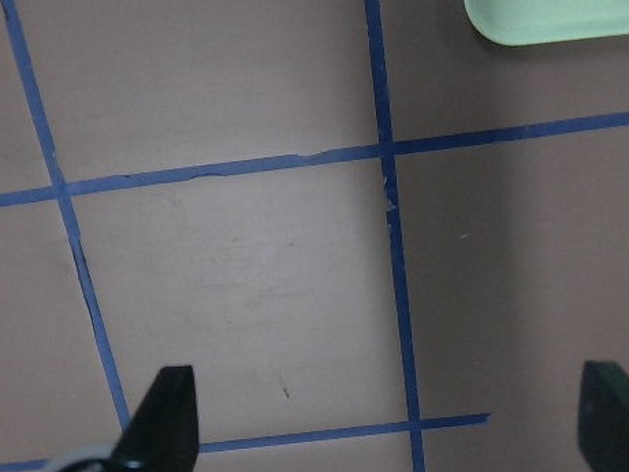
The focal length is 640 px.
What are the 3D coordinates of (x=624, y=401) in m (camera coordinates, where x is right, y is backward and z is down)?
(0.059, -0.121, 0.032)

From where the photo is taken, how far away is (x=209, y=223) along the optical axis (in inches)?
18.55

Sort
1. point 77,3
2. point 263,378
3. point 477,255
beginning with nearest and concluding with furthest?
point 77,3 → point 477,255 → point 263,378

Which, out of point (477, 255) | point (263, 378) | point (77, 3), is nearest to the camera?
point (77, 3)

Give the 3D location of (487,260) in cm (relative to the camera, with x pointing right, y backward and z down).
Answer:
(13.0, -47.5, 1.8)

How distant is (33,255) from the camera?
485mm

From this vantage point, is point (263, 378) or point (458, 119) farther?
point (263, 378)

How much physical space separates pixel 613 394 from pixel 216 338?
405 mm

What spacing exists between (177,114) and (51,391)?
0.832 ft

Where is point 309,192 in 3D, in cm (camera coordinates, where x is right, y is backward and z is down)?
(-0.3, -46.1, -3.2)

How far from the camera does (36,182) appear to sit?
18.33 inches

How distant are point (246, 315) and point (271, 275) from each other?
0.04m

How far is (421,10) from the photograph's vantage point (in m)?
0.42

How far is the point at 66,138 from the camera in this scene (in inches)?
17.87

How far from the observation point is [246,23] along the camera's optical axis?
1.387 ft

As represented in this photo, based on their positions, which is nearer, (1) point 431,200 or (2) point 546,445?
(1) point 431,200

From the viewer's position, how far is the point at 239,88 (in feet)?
1.44

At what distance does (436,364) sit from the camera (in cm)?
50.7

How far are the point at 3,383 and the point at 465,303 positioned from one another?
0.37 meters

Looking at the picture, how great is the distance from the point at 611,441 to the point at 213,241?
0.38 metres

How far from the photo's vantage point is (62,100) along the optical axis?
1.459 feet

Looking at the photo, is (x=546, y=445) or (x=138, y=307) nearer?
(x=138, y=307)

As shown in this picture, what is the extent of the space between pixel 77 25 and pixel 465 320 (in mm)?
349
